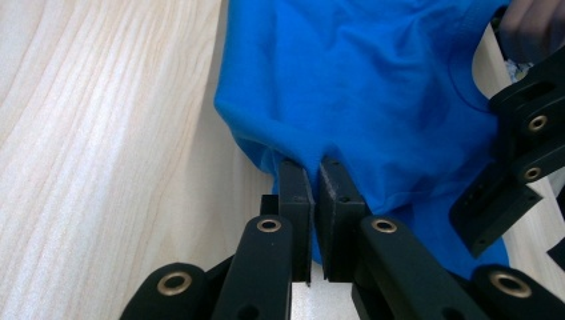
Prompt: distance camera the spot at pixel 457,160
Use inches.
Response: 7

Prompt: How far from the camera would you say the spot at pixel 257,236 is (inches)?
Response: 3

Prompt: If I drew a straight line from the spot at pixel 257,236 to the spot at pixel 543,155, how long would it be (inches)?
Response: 4

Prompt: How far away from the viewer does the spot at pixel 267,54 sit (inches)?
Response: 7

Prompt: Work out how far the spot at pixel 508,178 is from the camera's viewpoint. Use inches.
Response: 4

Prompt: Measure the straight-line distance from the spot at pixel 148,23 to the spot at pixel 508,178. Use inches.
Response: 8

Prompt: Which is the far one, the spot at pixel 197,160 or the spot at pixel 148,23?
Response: spot at pixel 148,23

